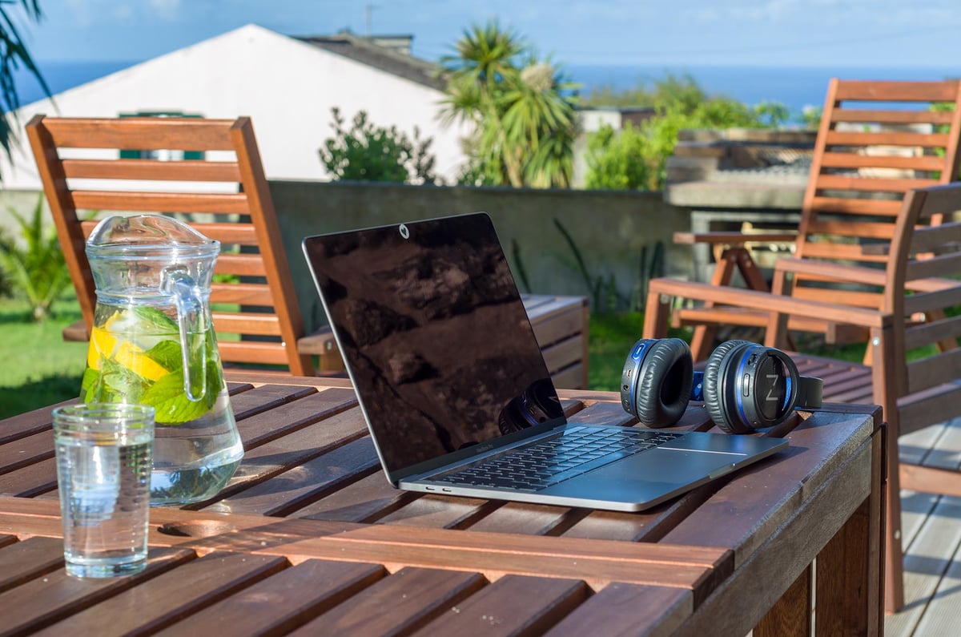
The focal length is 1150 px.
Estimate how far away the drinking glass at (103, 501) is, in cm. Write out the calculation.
Endpoints: (103, 403), (103, 578)
True span ≈ 13.4 cm
Span in pixels = 578 - 403 = 175 px
Distance = focal length × true span / span in pixels = 1150 × 13.4 / 175 = 88.1 cm
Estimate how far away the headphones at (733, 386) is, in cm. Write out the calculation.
Endpoints: (620, 384), (823, 388)
True span ≈ 23.6 cm
Span in pixels = √((823 - 620)² + (388 - 384)²) = 203 px
Distance = focal length × true span / span in pixels = 1150 × 23.6 / 203 = 133.7 cm
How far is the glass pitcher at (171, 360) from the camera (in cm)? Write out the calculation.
Endpoints: (138, 214), (171, 506)
True span ≈ 26.9 cm
Span in pixels = √((171 - 138)² + (506 - 214)²) = 294 px
Distance = focal length × true span / span in pixels = 1150 × 26.9 / 294 = 105.2 cm
